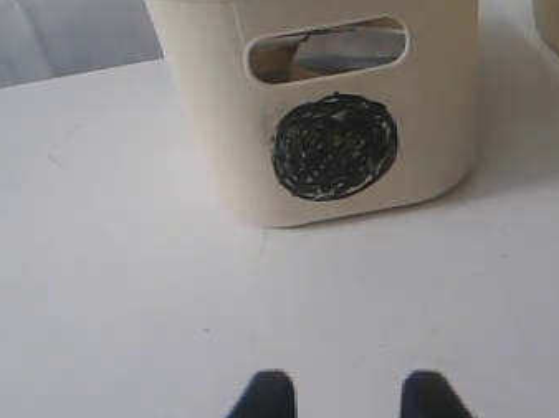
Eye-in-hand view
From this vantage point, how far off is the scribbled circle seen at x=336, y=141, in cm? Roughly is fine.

about 45 cm

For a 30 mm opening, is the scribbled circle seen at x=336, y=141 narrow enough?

no

